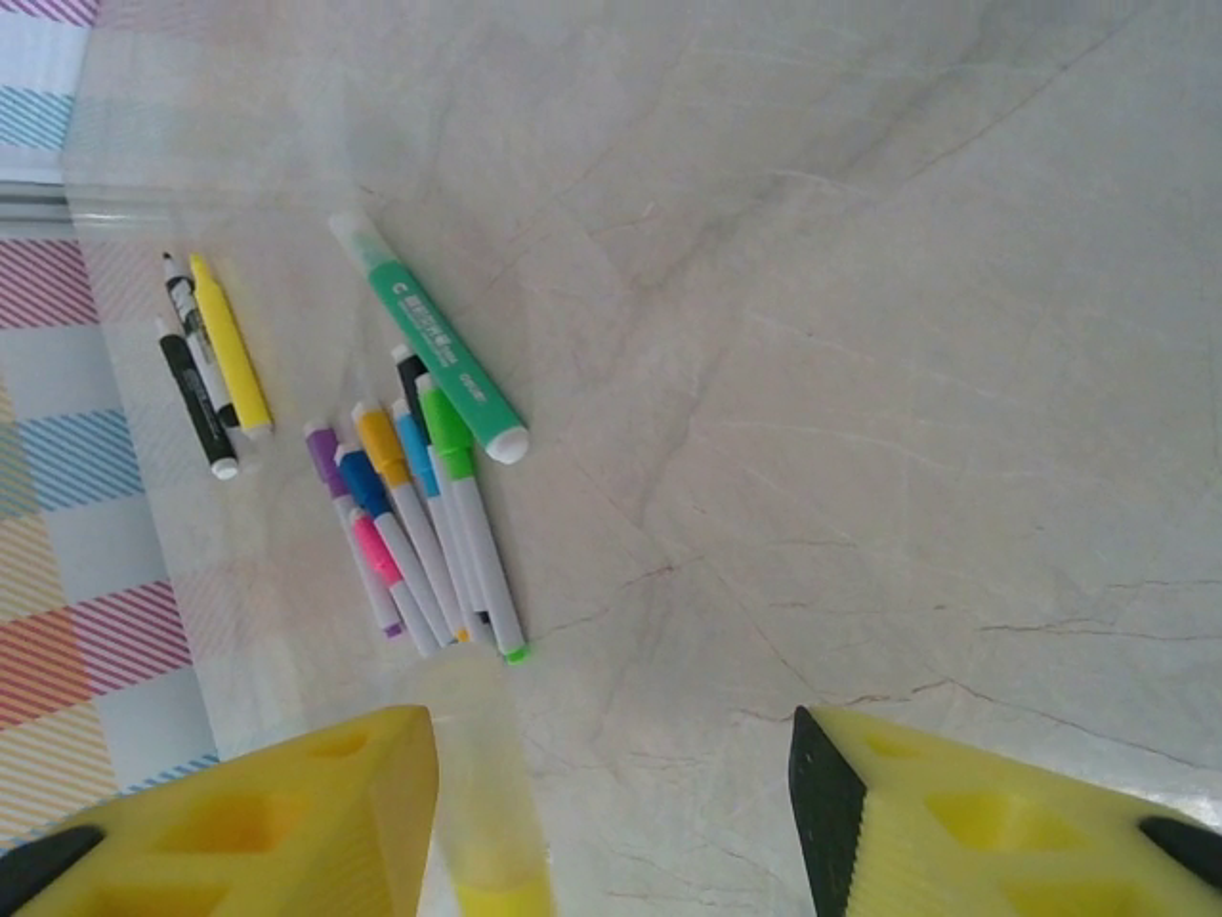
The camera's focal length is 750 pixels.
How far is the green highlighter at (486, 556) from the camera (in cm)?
28.1
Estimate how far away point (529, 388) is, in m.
0.26
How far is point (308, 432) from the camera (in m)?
0.37
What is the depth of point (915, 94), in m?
0.15
